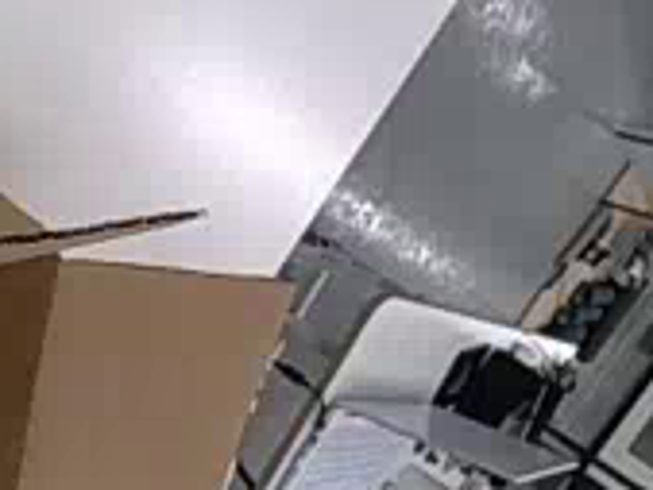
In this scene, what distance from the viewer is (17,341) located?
265 millimetres

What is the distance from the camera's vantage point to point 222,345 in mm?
296

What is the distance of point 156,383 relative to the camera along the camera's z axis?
289mm

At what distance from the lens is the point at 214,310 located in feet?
0.941

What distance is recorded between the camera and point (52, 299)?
25.1 cm

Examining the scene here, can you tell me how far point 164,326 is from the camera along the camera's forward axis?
279mm

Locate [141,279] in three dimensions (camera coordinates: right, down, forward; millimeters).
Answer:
(-61, 11, 267)

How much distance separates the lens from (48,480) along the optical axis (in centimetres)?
28.4

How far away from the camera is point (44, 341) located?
256 mm

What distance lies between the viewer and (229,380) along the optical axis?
0.305 metres
